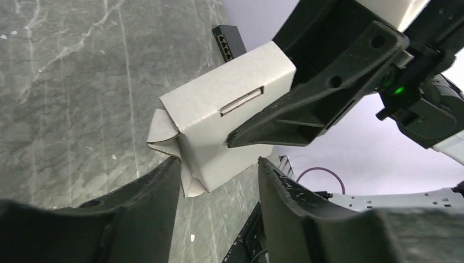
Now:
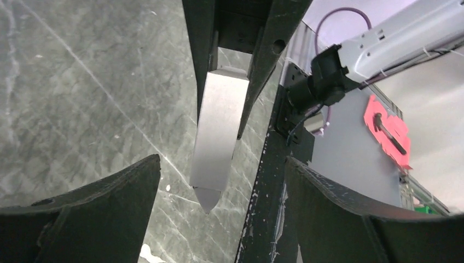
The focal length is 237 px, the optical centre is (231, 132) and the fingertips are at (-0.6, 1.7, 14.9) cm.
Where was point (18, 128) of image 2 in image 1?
[37, 88]
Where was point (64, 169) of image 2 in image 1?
[43, 153]
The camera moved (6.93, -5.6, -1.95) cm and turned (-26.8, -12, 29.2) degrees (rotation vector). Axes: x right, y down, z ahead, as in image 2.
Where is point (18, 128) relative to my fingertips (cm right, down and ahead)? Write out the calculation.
Same point in image 1: (37, 88)
Lens distortion: small
Corrected for the turn = (37, 88) rotated by (26.8, 12, -29.2) degrees = (70, 69)
Parallax in y = 69 - 128 = -59 px
Pixels from centre = 69 - 132 = -63 px
Depth = (focal length × move down - pixels from centre × move ahead) / parallax = (237 × (-5.6) - (-63) × (-1.95)) / (-59) = (-1327.2 - 122.85) / (-59) = -1450.05 / (-59) = 24.6 cm
Right of the camera ≈ -22.4 cm
Down from the camera ≈ -0.5 cm
Offset = (right, down, depth) - fingertips = (-22.4, -0.5, 24.6) - (-0.6, 1.7, 14.9) = (-21.8, -2.2, 9.7) cm
Is that point where the fingertips would close? no
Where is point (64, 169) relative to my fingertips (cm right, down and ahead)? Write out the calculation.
Same point in image 1: (43, 153)
Lens distortion: small
Corrected for the turn = (43, 153) rotated by (26.8, 12, -29.2) degrees = (117, 116)
Parallax in x = 117 - 64 = 53 px
Pixels from centre = 117 - 231 = -114 px
Depth = (focal length × move right - pixels from centre × move ahead) / parallax = (237 × 6.93 - (-114) × (-1.95)) / 53 = (1642.41 - 222.3) / 53 = 1420.11 / 53 = 26.8 cm
Right of the camera ≈ -19.2 cm
Down from the camera ≈ 4.1 cm
Offset = (right, down, depth) - fingertips = (-19.2, 4.1, 26.8) - (-0.6, 1.7, 14.9) = (-18.6, 2.4, 11.9) cm
Is that point where the fingertips would close? no
